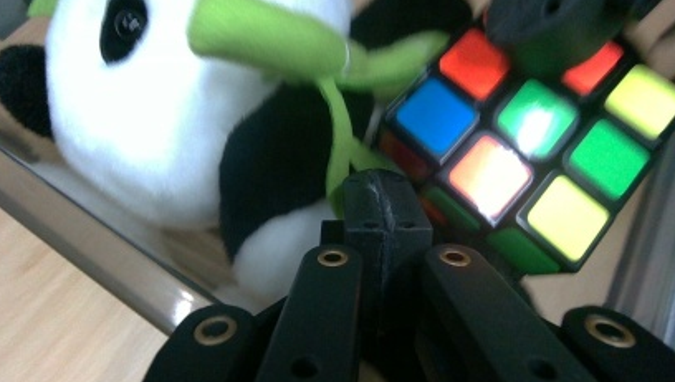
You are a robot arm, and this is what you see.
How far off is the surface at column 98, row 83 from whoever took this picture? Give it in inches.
around 4.8 in
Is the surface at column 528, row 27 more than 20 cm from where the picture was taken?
no
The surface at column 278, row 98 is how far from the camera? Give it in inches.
around 4.3 in
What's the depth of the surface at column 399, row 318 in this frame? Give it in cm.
around 7.9 cm
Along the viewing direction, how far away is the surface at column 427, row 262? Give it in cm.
around 6.9 cm
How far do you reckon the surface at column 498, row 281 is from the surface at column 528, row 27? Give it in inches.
around 2.0 in
